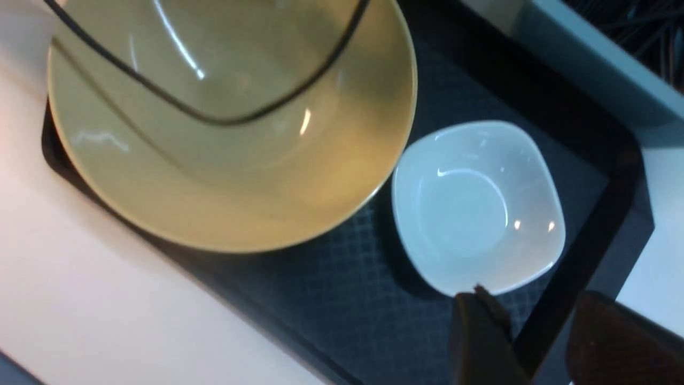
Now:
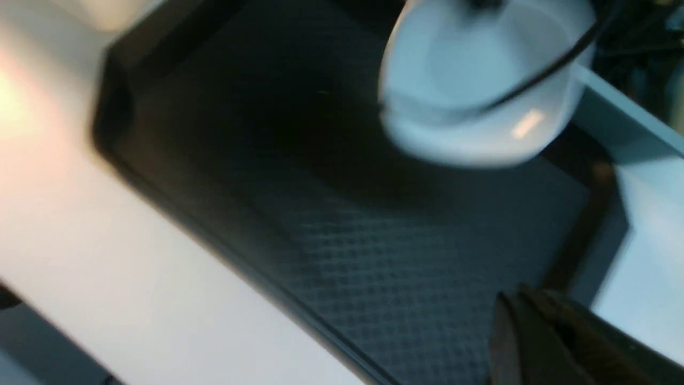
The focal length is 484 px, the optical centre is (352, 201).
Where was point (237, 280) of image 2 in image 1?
[210, 300]
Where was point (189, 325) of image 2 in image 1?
[160, 353]
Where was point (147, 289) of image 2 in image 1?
[111, 314]
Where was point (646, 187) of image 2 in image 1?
[671, 171]
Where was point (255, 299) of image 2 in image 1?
[231, 320]
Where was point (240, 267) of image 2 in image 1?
[213, 286]
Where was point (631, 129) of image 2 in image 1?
[659, 113]
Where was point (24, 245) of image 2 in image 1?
out of view
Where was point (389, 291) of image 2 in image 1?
[379, 305]
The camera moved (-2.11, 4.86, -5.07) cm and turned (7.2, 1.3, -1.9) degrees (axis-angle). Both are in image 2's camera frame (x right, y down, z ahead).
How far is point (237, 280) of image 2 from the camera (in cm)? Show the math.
In image 1: (210, 300)
Lens distortion: small
Without the rotation = (210, 300) rotated by (-7.2, -1.3, 1.9) degrees = (189, 361)
Shift in y = 361 - 280 = 81 px
Pixels from centre = 361 - 201 = 160 px
Depth = (focal length * move down - pixels from centre * move ahead) / shift = (484 * 4.86 - 160 * (-5.07)) / 81 = (2352.24 - (-811.2)) / 81 = 3163.44 / 81 = 39.1 cm
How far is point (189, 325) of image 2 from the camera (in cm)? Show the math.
In image 1: (160, 353)
Lens distortion: small
Without the rotation = (160, 353) rotated by (-7.2, -1.3, 1.9) degrees = (131, 418)
Shift in y = 418 - 325 = 93 px
Pixels from centre = 418 - 201 = 217 px
Depth = (focal length * move down - pixels from centre * move ahead) / shift = (484 * 4.86 - 217 * (-5.07)) / 93 = (2352.24 - (-1100.19)) / 93 = 3452.43 / 93 = 37.1 cm
